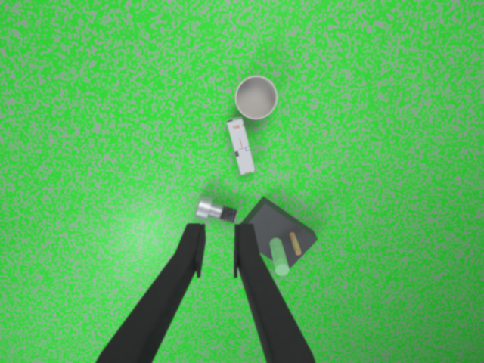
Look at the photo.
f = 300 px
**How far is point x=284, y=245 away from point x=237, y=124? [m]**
0.165

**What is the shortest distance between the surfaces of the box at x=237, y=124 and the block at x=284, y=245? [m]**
0.041

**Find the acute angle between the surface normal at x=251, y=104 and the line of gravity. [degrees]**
0

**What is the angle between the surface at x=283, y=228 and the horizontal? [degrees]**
0

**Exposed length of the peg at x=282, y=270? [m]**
0.054

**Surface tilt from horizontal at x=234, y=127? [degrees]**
0

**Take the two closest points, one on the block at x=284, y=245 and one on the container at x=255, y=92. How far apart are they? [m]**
0.102

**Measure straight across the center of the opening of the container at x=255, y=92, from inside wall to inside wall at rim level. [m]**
0.042

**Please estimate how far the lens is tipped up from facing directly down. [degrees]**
21

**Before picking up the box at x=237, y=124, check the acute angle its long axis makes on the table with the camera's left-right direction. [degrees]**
76

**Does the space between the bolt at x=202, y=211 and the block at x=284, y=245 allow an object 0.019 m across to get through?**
no

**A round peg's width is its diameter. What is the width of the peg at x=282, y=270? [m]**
0.015

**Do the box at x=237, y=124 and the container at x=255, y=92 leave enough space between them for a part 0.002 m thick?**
yes

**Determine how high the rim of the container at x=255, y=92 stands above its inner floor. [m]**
0.020

